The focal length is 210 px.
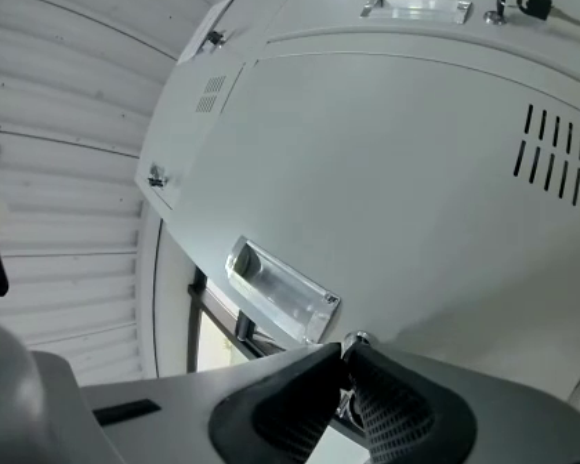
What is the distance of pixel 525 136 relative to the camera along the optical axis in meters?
0.07

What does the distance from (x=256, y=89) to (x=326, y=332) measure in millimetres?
289

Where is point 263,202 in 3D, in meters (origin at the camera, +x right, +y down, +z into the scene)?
(-0.028, -0.030, 0.219)

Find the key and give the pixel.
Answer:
(354,343)

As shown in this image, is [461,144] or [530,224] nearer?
[530,224]

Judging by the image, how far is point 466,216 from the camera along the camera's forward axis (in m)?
0.10

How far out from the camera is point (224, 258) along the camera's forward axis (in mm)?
260

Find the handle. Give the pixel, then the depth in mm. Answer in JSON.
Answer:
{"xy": [281, 290], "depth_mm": 200}

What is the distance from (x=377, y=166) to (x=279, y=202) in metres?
0.10

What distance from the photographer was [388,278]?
0.442 feet

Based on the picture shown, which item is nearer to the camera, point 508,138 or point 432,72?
point 508,138

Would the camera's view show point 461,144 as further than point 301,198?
No

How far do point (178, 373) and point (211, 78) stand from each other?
2.71 meters

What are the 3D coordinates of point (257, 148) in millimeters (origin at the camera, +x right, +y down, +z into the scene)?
(-38, -92, 232)

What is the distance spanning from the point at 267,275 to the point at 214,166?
0.17 m

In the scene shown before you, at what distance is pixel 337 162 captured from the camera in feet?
0.55

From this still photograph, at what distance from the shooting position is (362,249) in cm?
14.9

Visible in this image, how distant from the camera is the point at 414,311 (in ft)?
0.40

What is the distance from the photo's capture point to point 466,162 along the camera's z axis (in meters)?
0.10
